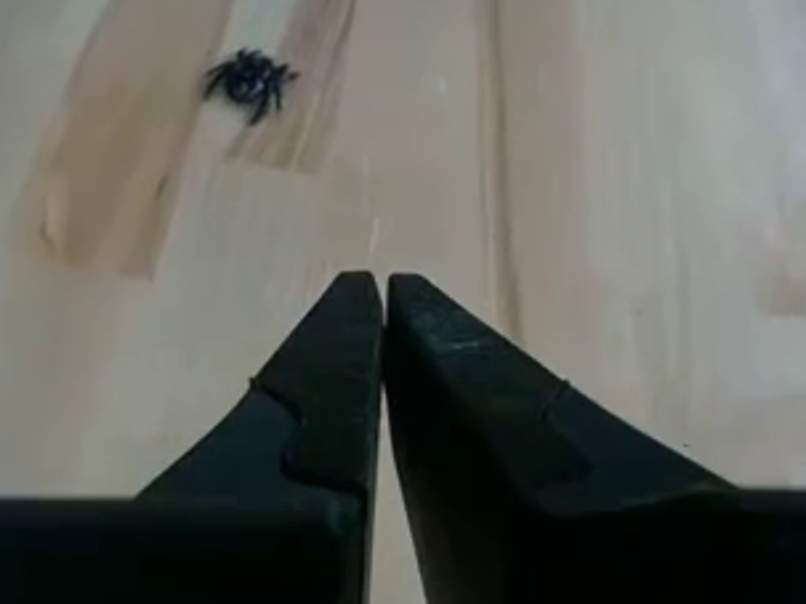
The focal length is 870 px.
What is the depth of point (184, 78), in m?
0.28
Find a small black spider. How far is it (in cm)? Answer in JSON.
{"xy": [248, 81], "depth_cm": 28.9}
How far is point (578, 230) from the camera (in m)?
0.27
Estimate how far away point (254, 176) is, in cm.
26.3
